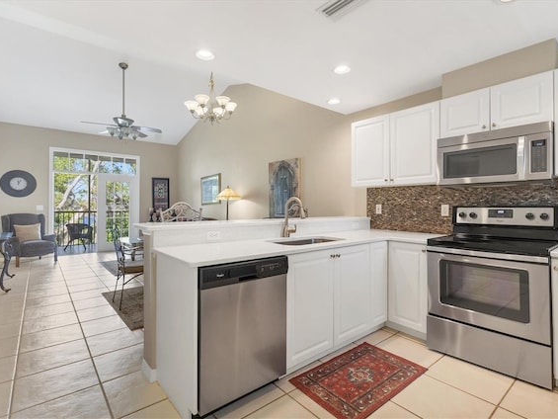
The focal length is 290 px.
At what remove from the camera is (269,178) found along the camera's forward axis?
5422mm

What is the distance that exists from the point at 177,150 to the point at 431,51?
26.4 ft

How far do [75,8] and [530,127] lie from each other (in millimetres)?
3305

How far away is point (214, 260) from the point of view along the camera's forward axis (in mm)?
1606

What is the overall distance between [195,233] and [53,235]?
577cm

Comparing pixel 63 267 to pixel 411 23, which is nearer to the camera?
pixel 411 23

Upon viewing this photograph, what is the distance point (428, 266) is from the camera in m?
2.42

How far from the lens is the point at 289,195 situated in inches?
192

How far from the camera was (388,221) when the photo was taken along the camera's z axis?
3.46 metres

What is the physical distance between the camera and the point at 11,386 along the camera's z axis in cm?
193

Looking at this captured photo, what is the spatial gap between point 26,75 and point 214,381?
6.48 metres

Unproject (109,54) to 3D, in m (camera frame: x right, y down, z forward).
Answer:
(-2.94, -2.68, 5.02)

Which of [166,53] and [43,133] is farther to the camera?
[43,133]

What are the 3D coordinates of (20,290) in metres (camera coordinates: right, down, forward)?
(-3.64, 1.13, 4.08)

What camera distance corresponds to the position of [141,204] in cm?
839

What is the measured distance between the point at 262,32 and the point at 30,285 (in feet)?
16.0

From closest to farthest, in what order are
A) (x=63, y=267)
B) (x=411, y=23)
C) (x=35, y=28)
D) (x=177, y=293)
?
(x=177, y=293) < (x=411, y=23) < (x=35, y=28) < (x=63, y=267)

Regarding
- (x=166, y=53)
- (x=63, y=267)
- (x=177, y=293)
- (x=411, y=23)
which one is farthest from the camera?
(x=63, y=267)

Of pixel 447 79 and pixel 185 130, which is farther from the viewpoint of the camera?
pixel 185 130

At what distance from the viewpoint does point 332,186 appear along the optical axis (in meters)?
4.15

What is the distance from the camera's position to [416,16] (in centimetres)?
197

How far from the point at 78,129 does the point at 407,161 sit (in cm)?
788

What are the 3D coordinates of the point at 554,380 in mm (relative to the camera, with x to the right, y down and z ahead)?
(1821, 1132, 1911)
